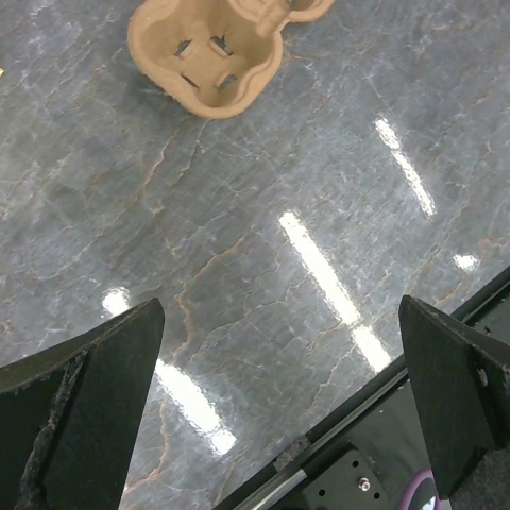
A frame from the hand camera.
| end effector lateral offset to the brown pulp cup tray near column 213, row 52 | Left: 2.4 in. |
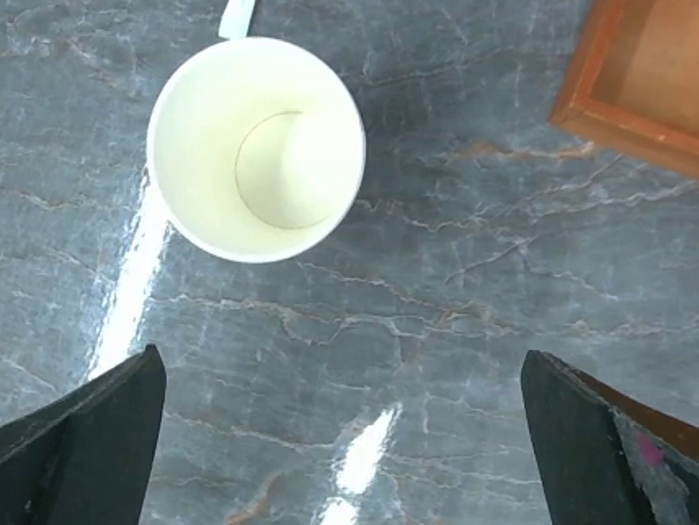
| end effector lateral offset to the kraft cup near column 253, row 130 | Left: 1.9 in. |
